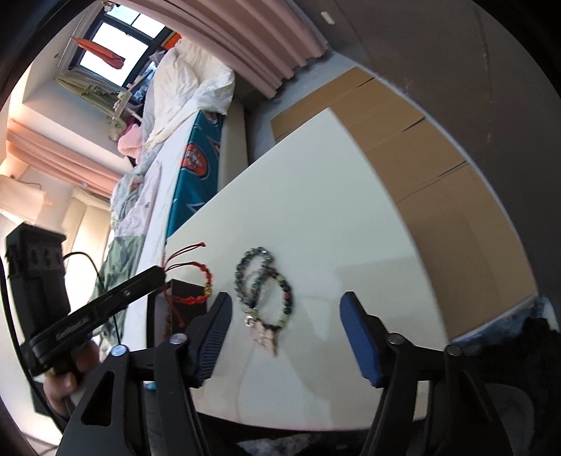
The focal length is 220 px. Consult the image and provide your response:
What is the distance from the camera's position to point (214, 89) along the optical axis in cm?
94.4

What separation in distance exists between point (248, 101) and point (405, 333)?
1.788m

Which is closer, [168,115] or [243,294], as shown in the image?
[243,294]

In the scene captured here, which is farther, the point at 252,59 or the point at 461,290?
the point at 252,59

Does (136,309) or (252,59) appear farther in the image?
(252,59)

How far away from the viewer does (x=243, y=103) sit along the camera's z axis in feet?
4.751

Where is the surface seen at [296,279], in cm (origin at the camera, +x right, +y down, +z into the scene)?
(1.3, 3.8, 21.2)

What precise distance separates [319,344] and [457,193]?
2.032 feet

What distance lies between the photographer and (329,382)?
0.152 metres

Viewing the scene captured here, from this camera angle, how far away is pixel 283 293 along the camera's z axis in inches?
8.47

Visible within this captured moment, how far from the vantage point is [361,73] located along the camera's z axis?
890 millimetres

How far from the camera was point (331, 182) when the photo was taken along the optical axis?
0.221 metres

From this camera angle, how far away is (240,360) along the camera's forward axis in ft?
0.726

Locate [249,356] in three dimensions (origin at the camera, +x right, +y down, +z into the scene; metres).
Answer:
(-0.038, 0.129, 0.216)

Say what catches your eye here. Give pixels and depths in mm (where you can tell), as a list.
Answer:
- dark multicolour bead bracelet (286, 298)
- bed (182, 116): 946 mm
- pale butterfly pendant (264, 337): 209 mm

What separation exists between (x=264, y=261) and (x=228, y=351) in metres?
0.123

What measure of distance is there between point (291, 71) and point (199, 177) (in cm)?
117.8

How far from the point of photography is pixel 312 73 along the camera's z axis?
1.181 meters
